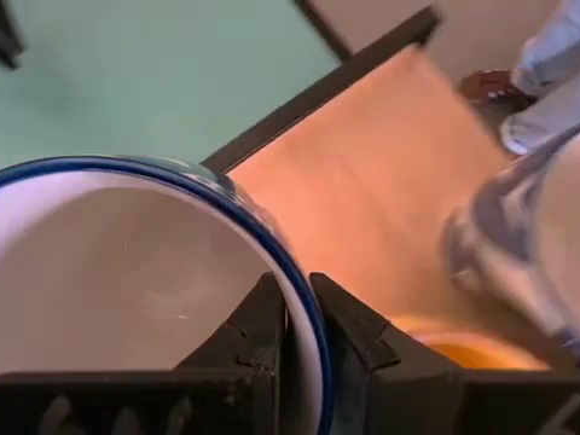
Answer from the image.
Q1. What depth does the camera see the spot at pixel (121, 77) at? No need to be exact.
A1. 41 centimeters

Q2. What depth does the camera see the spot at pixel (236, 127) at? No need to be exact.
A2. 40 centimeters

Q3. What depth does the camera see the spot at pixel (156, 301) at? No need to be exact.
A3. 12 centimeters

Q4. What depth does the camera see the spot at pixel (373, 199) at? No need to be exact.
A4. 24 centimeters

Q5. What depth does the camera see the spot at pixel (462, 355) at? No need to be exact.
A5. 21 centimeters

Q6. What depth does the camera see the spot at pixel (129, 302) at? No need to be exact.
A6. 12 centimeters

